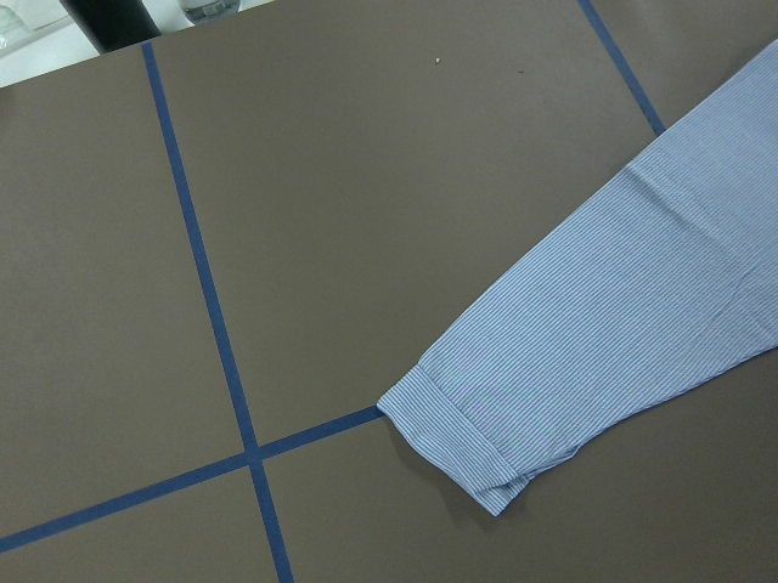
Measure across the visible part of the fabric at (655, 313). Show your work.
True size ≈ 16.1 cm
Edges: (570, 216), (711, 377)
Size in the image = √((711 − 570)² + (377 − 216)²) = 214 px
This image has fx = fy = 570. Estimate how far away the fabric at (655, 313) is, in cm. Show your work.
Depth = focal length × true size ÷ size in the image = 570 × 16.1 ÷ 214 = 42.9 cm
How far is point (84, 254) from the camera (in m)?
0.470
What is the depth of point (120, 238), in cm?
47.3
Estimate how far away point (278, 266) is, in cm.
46.0
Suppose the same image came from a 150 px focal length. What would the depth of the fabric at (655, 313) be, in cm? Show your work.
Depth = focal length × true size ÷ size in the image = 150 × 16.1 ÷ 214 = 11.3 cm
